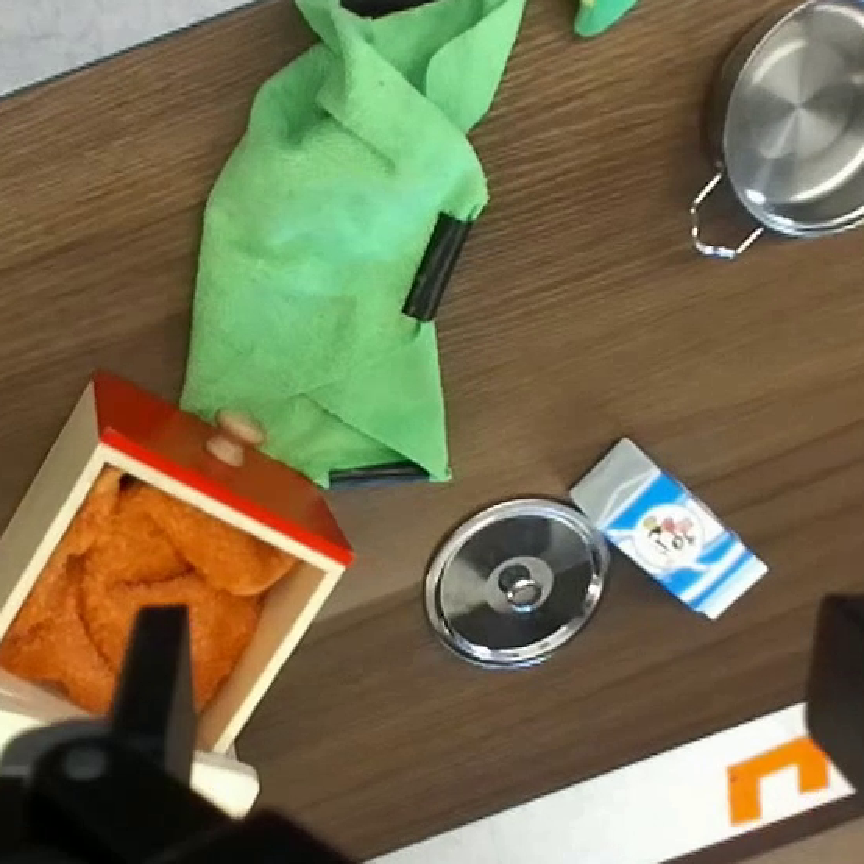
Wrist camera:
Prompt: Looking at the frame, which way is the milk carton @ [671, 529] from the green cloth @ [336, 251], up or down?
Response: Down.

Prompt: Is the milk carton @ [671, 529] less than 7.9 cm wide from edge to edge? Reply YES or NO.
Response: YES.

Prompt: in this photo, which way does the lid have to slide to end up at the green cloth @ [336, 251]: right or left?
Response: Left.

